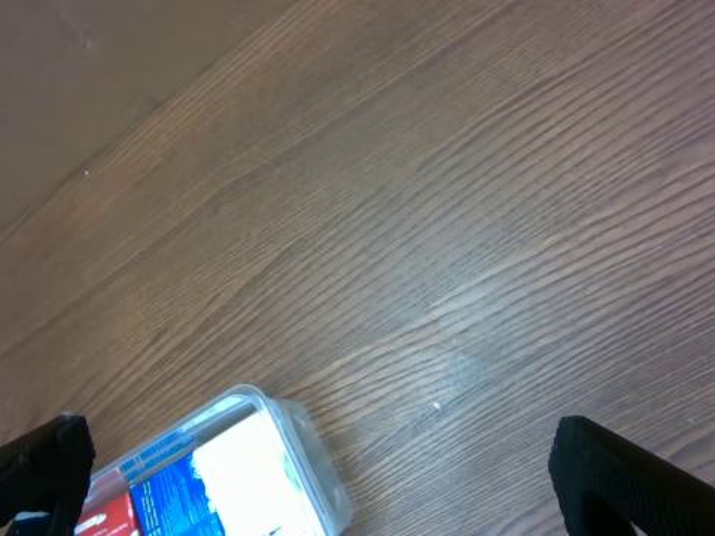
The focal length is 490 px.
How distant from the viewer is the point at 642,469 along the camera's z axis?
7.3 cm

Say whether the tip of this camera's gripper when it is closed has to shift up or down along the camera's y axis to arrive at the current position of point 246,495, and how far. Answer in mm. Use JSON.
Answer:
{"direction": "down", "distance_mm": 144}

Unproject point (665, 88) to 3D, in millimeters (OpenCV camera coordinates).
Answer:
(242, -142, 402)

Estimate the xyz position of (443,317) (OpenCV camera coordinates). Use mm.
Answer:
(70, 41, 409)

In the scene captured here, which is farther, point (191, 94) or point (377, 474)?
point (191, 94)

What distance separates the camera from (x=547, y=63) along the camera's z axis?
434 mm

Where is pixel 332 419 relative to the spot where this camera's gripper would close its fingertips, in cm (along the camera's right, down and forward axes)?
(-1.3, 9.6, 32.1)

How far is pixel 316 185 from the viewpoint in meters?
0.471

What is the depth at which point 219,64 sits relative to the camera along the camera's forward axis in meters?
0.540

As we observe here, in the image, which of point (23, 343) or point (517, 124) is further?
point (23, 343)

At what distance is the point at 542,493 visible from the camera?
1.183 feet

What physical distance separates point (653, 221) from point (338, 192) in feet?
0.839

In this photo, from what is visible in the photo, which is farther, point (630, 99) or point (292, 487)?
point (630, 99)

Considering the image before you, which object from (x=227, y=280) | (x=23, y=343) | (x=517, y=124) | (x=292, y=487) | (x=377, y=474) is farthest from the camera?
(x=23, y=343)

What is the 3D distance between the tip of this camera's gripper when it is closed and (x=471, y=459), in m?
0.320

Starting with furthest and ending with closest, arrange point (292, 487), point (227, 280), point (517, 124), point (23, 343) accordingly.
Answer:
point (23, 343)
point (227, 280)
point (517, 124)
point (292, 487)

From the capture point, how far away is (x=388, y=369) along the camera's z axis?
1.352 feet

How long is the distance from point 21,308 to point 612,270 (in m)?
0.624

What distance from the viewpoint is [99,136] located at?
1.807ft

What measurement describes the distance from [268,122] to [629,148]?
330 millimetres

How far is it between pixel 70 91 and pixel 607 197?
0.526 meters

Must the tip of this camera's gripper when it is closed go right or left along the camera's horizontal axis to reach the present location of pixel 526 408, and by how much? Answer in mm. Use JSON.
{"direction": "right", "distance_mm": 135}

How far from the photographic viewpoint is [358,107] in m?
0.477

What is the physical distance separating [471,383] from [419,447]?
0.216 feet

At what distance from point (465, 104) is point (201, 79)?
30.3 cm

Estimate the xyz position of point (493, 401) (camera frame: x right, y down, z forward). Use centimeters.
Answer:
(10.4, 10.3, 38.4)

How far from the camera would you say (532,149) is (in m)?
0.420
